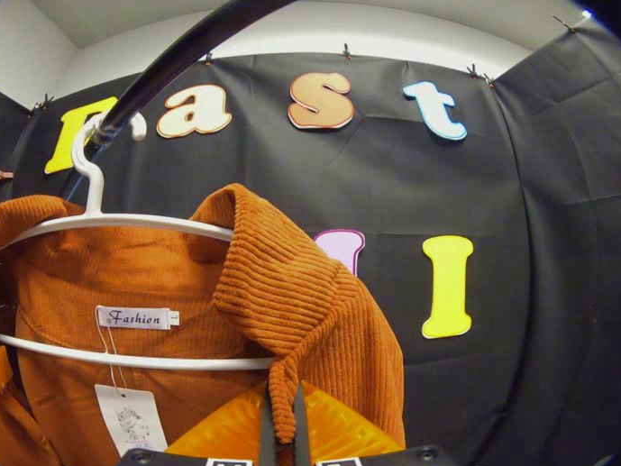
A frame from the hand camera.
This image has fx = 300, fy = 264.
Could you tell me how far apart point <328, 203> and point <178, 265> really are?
Approximately 57.3 centimetres
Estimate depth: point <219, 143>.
Approximately 76.3 centimetres
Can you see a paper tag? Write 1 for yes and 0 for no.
1
